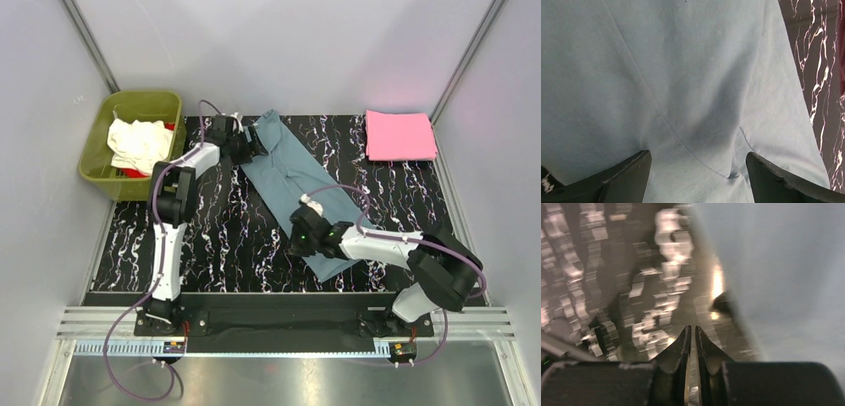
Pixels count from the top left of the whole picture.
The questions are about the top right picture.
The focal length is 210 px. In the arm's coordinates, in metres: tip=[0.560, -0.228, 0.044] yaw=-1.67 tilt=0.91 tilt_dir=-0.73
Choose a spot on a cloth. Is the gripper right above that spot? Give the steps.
Cloth: pixel (688, 79)
Where the gripper would land: (682, 150)
Gap right in the image: about 0.004 m
Gap up in the image: about 0.055 m
Image right, in the arm's axes = (cos(yaw), sin(yaw)) = (cos(-1.67), sin(-1.67)) = (-0.099, -0.995)
Image up, in the arm's axes = (-sin(yaw), cos(yaw)) = (0.995, -0.099)
Move = gap right * image right + gap up * image up = 0.004 * (-0.099, -0.995) + 0.055 * (0.995, -0.099) = (0.054, -0.009) m
New position = tip + move = (0.560, -0.228) + (0.054, -0.009) = (0.614, -0.237) m
Distance to move = sqrt(0.054^2 + (-0.009)^2) = 0.055 m
Lined up (within 0.02 m)? 0.055 >= 0.02, so no
